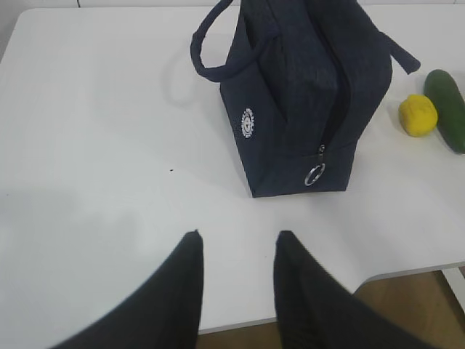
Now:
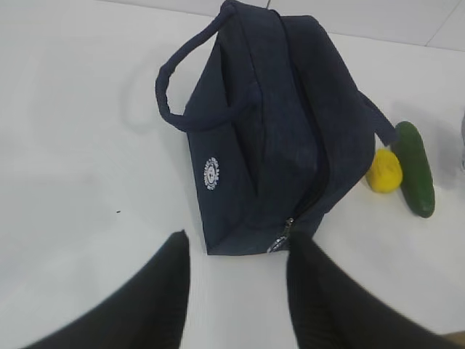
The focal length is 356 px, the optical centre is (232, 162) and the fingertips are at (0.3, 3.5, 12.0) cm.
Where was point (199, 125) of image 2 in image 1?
[229, 73]
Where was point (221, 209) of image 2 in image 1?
[259, 149]
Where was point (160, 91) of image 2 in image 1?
[195, 54]
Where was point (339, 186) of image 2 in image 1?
[363, 103]
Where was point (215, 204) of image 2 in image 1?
[253, 150]
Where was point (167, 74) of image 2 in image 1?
[199, 40]
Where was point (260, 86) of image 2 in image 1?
[277, 22]
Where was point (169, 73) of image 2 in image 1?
[201, 38]
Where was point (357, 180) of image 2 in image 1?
[381, 99]
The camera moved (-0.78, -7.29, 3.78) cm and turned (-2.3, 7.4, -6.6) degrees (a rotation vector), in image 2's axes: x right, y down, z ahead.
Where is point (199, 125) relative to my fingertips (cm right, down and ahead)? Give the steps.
In image 1: (229, 73)
Lens distortion: small
Corrected for the turn = (229, 73) rotated by (2.3, -7.4, 6.6) degrees = (194, 54)
Parallax in y = 54 - 125 = -71 px
Pixels from centre = 54 - 162 = -108 px
Depth = (focal length * move down - pixels from centre * move ahead) / parallax = (356 * (-7.29) - (-108) * 3.78) / (-71) = (-2595.24 - (-408.24)) / (-71) = -2187 / (-71) = 30.8 cm
Right of the camera = (x - centre x) * depth / focal length = (199 - 232) * 30.8 / 356 = -2.9 cm
Down from the camera = (y - centre y) * depth / focal length = (125 - 162) * 30.8 / 356 = -3.2 cm
Offset = (right, down, depth) - fingertips = (-2.9, -3.2, 30.8) - (0.3, 3.5, 12.0) = (-3.2, -6.7, 18.8) cm
Between the fingers? no
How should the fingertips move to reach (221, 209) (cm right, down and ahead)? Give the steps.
In image 1: (259, 149)
Lens distortion: small
Corrected for the turn = (259, 149) rotated by (2.3, -7.4, 6.6) degrees = (215, 135)
Parallax in y = 135 - 209 = -74 px
Pixels from centre = 135 - 162 = -27 px
Depth = (focal length * move down - pixels from centre * move ahead) / parallax = (356 * (-7.29) - (-27) * 3.78) / (-74) = (-2595.24 - (-102.06)) / (-74) = -2493.18 / (-74) = 33.7 cm
Right of the camera = (x - centre x) * depth / focal length = (221 - 232) * 33.7 / 356 = -1.0 cm
Down from the camera = (y - centre y) * depth / focal length = (209 - 162) * 33.7 / 356 = 4.4 cm
Offset = (right, down, depth) - fingertips = (-1.0, 4.4, 33.7) - (0.3, 3.5, 12.0) = (-1.3, 0.9, 21.7) cm
Between the fingers? no
